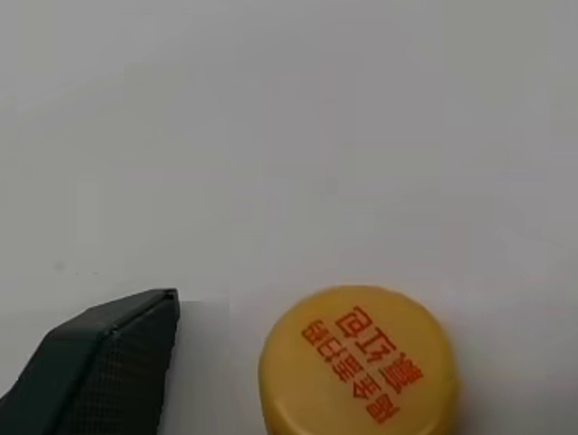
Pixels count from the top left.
Estimate how far from the lens the yellow cap at pixel (x=362, y=389) is. Give it in cm.
Answer: roughly 8.3 centimetres
At what distance from the camera does the point at (x=410, y=417) appear, in cm?
Answer: roughly 8.1 centimetres
Is the point at (x=94, y=382) in front of the point at (x=397, y=288), as seen from the camera? True or false?
Answer: true
